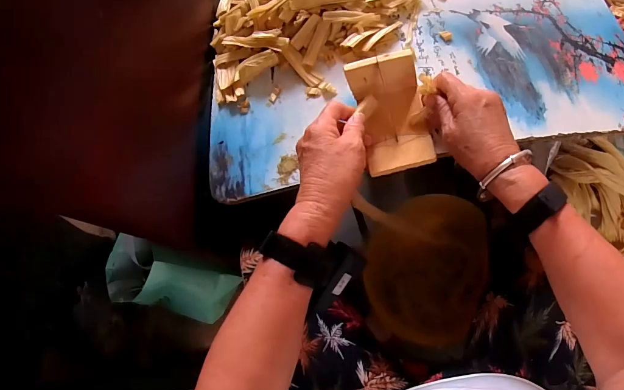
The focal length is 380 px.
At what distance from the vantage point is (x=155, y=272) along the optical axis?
0.62 m

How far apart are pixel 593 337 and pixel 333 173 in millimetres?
270

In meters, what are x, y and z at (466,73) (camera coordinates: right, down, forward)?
(0.176, -0.155, 0.413)

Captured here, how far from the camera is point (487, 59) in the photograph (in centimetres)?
41.1

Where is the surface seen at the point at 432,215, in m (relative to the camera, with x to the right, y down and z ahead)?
(0.227, 0.037, 0.686)

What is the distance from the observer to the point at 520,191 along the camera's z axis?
0.934ft

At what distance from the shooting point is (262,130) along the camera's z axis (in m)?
0.47

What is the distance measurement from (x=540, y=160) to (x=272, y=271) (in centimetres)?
49.6

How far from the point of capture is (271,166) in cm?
45.1

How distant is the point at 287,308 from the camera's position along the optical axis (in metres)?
0.30

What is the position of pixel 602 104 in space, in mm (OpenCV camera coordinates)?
(337, -131, 349)

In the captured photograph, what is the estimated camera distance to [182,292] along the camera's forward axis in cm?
73.9

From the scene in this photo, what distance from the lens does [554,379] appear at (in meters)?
0.34

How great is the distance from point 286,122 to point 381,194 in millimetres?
491

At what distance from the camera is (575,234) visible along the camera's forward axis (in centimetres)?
25.2
